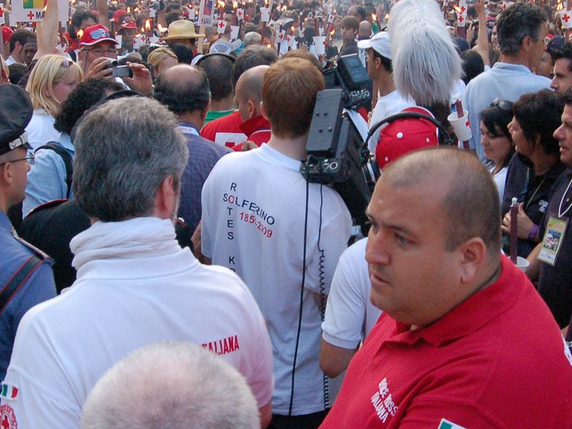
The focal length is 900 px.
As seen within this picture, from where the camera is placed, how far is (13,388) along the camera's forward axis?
216 centimetres

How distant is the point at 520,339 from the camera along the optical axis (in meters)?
1.95

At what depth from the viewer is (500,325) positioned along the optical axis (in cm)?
199

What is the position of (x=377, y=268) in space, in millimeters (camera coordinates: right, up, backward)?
(216, -125, -2115)

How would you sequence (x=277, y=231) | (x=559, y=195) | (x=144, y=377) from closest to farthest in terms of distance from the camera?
(x=144, y=377) < (x=277, y=231) < (x=559, y=195)

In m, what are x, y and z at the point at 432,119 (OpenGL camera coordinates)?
(0.66, 0.43, -4.02)

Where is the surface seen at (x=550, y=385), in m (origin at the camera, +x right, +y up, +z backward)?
(0.56, -0.36, -1.92)

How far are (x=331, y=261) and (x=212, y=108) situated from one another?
3314 millimetres

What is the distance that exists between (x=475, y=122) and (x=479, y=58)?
213cm

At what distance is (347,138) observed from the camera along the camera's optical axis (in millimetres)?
3435

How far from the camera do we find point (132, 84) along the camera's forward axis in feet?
21.8

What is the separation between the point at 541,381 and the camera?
191cm

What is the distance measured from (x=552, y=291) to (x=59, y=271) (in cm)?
207

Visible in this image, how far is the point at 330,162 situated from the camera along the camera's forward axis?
3.39 meters

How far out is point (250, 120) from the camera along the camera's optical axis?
5.46 meters

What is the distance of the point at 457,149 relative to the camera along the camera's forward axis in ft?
7.25

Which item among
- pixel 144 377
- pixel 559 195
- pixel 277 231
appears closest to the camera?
pixel 144 377

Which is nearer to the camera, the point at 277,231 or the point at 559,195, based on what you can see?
the point at 277,231

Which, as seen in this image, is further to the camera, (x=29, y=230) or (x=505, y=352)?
(x=29, y=230)

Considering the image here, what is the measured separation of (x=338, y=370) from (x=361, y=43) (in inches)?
168

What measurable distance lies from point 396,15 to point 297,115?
1.77 meters

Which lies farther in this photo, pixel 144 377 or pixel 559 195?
pixel 559 195

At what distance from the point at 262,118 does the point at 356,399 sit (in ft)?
11.2
